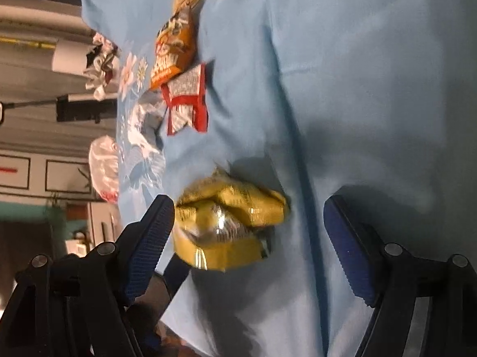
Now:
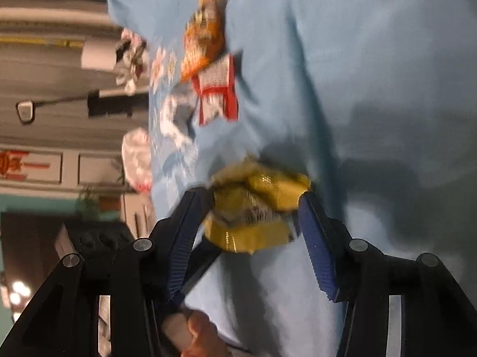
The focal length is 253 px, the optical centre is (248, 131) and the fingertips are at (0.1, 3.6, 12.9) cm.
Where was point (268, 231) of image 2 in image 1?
[240, 248]
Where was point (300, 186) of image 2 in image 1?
[273, 202]
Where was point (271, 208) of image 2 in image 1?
[243, 224]
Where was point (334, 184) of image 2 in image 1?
[309, 200]
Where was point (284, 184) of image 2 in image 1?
[257, 199]
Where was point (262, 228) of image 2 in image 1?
[233, 246]
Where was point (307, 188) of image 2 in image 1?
[281, 203]
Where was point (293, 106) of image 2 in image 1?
[266, 119]
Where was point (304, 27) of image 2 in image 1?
[280, 38]
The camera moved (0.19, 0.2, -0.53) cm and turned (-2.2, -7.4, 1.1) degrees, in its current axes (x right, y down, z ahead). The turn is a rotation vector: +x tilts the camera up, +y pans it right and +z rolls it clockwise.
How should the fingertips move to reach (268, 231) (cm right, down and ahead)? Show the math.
Match in image 1: (240, 248)
Lens distortion: small
Without the rotation = (240, 248) rotated by (2.2, 7.4, -1.1) degrees = (275, 237)
Disparity in x = 275 - 268 = 7 px, too small to triangulate
Depth by eye ≈ 14.6 cm
Right of the camera ≈ 1.2 cm
Down from the camera ≈ 6.1 cm
Offset = (right, down, depth) - fingertips = (1.2, 6.1, 14.6) - (0.1, 3.6, 12.9) = (1.1, 2.5, 1.7) cm
Is that point where the fingertips would close? no
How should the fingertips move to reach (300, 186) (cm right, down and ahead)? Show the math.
Match in image 1: (273, 202)
Lens distortion: small
Without the rotation = (273, 202) rotated by (2.2, 7.4, -1.1) degrees = (307, 192)
Disparity in x = 307 - 300 = 7 px, too small to triangulate
Depth by eye ≈ 14.0 cm
Right of the camera = (x - centre x) * depth / focal length = (300 - 248) * 14.0 / 253 = 2.9 cm
Down from the camera = (y - centre y) * depth / focal length = (186 - 131) * 14.0 / 253 = 3.0 cm
Offset = (right, down, depth) - fingertips = (2.9, 3.0, 14.0) - (0.1, 3.6, 12.9) = (2.8, -0.6, 1.1) cm
Is that point where the fingertips would close? maybe
